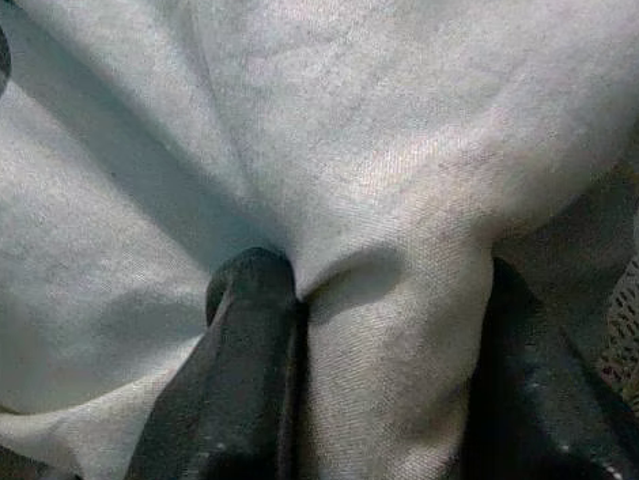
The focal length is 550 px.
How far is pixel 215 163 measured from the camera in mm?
87

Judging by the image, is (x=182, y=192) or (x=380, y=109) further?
(x=182, y=192)

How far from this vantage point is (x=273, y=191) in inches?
3.09

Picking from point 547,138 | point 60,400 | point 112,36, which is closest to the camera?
point 547,138

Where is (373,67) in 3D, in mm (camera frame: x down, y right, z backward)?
(-23, 7, -73)

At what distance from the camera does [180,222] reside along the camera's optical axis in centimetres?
10.1

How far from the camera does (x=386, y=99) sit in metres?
0.072

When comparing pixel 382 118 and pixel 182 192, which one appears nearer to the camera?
pixel 382 118

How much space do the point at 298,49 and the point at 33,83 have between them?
0.062 meters

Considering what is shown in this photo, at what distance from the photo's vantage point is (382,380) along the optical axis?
0.064m

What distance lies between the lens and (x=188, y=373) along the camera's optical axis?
66 mm

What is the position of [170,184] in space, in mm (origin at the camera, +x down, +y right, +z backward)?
(-10, -27, -101)

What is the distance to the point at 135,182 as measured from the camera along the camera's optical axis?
103 mm

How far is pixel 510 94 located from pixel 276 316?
4.1 cm

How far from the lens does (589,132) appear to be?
67mm

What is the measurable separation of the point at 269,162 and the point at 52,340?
0.061m

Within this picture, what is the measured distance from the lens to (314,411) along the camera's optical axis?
2.68 inches

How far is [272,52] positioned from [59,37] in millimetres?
45

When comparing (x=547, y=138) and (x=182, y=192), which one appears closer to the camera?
(x=547, y=138)

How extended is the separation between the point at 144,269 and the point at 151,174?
0.69 inches

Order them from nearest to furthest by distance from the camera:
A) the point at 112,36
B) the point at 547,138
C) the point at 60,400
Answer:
the point at 547,138
the point at 112,36
the point at 60,400

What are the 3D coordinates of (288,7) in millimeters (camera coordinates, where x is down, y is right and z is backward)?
(-32, -4, -77)

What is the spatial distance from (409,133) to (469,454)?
0.041m
